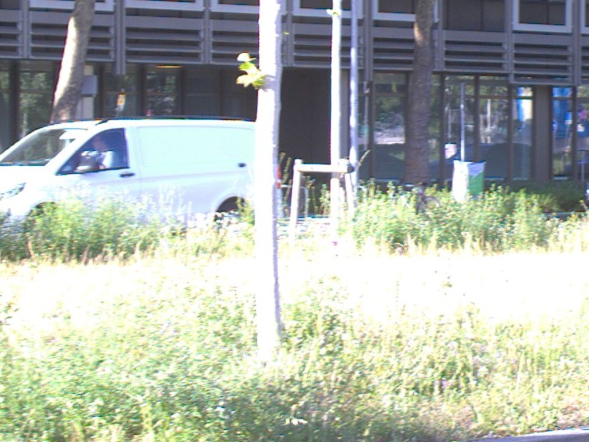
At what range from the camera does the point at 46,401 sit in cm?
950

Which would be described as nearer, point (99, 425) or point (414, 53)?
point (99, 425)

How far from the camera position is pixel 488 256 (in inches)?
915

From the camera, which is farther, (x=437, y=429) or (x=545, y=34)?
(x=545, y=34)

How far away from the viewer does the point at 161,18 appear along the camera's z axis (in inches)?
2099

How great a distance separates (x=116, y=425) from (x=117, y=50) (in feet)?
147

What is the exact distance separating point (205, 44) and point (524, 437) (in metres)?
44.7

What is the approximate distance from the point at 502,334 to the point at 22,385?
4750 millimetres

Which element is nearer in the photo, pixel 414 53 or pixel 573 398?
pixel 573 398

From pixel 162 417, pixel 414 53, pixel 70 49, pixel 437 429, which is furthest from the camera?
pixel 414 53

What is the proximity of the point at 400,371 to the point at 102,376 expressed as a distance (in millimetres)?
1826

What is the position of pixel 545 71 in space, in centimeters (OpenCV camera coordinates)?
(664, -392, 6111)

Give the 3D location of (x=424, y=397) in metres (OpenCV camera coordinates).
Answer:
(0.57, 0.77, 10.20)

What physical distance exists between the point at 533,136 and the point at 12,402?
176 ft

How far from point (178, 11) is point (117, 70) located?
3.66 metres

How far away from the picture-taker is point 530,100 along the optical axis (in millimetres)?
62612

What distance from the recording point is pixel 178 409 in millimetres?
9279

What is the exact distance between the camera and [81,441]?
9.32 m

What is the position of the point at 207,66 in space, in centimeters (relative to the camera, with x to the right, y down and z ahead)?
(-223, -391, 5936)

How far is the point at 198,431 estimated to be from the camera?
917 centimetres

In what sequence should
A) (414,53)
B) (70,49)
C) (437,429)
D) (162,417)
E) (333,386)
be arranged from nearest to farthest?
(162,417) → (437,429) → (333,386) → (70,49) → (414,53)

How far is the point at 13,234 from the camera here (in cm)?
2269

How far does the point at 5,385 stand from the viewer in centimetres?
984
